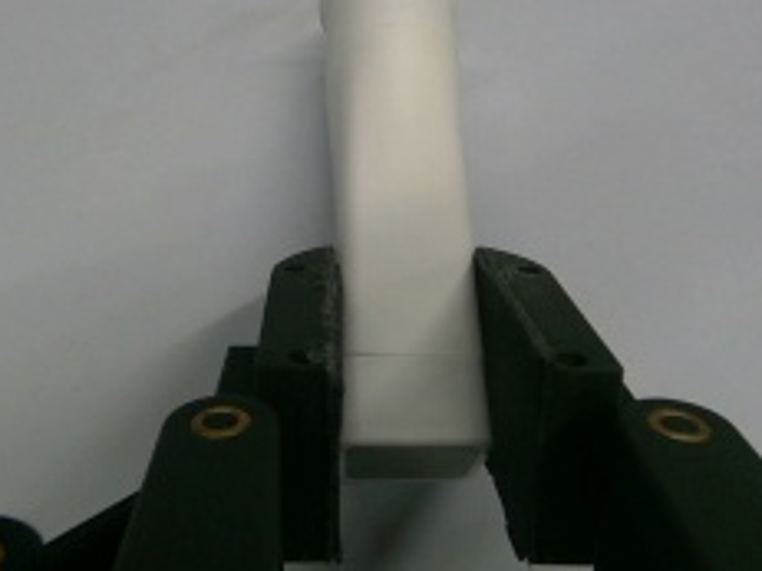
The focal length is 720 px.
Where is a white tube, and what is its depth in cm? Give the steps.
Location: (413, 368)
Edges: (338, 218), (466, 211)
Apparent size = √((466 - 338)² + (218 - 211)²) = 128 px
True size ≈ 1.8 cm
Distance from the camera = focal length · true size / apparent size = 720 · 1.8 / 128 = 10.1 cm
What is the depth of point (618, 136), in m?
0.149
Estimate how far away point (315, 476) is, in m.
0.078
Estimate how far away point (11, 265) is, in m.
0.130
